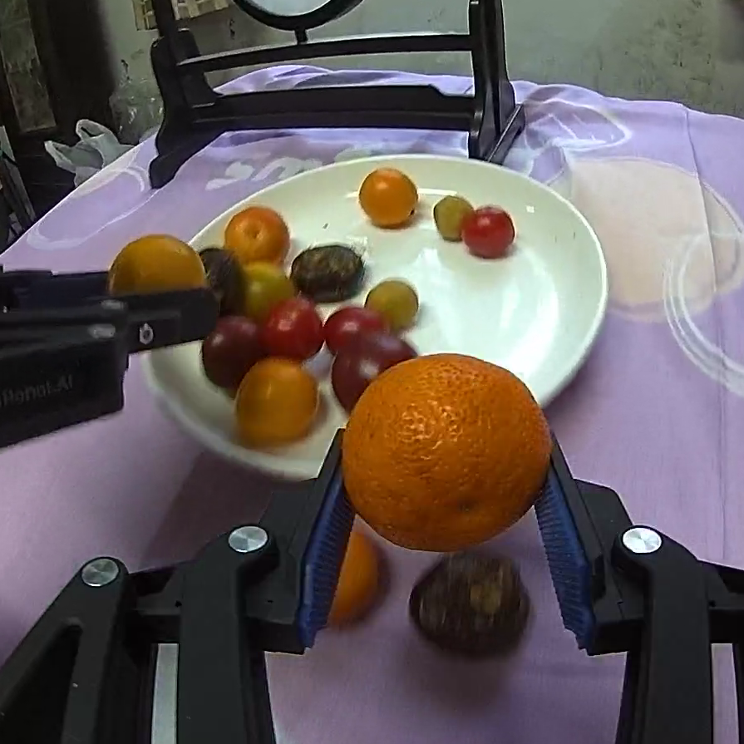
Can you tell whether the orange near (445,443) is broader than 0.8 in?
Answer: yes
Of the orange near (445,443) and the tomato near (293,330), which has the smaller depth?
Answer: orange
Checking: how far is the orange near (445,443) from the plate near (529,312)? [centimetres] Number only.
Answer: 18.8
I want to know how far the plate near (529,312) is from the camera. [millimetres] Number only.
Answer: 271
